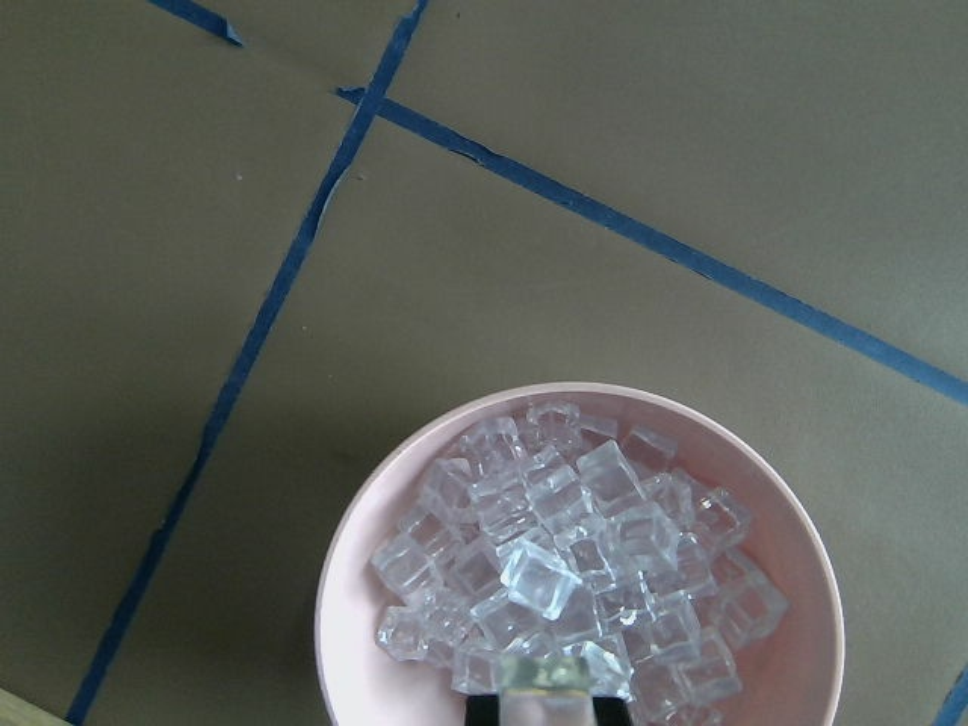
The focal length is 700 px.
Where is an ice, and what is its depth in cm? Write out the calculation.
Pixel: (539, 581)
Edges: (525, 605), (553, 553)
Size in pixels = √((553 - 525)² + (605 - 553)²) = 59 px
Actual size ≈ 2.4 cm
Depth = focal length × actual size / size in pixels = 700 × 2.4 / 59 = 28.5 cm
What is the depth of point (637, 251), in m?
0.366
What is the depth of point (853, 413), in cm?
36.3
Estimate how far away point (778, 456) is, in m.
0.366
